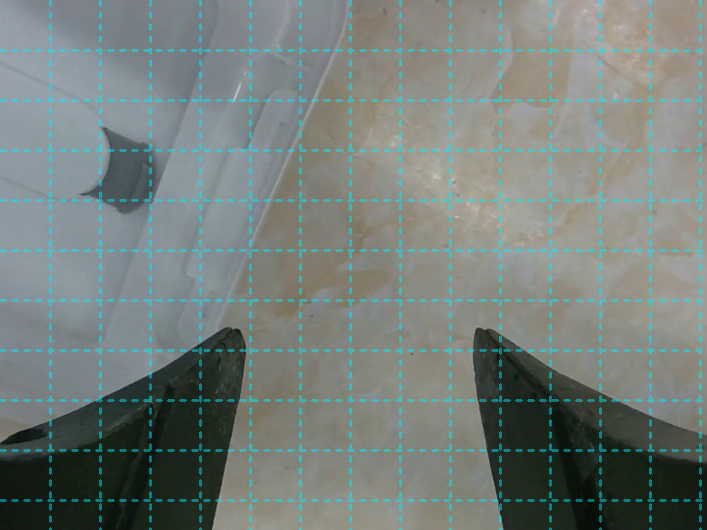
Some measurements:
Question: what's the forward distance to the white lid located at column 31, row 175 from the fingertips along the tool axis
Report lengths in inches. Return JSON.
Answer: {"answer_in": 2.8}

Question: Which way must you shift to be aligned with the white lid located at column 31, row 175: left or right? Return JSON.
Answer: {"answer": "left"}

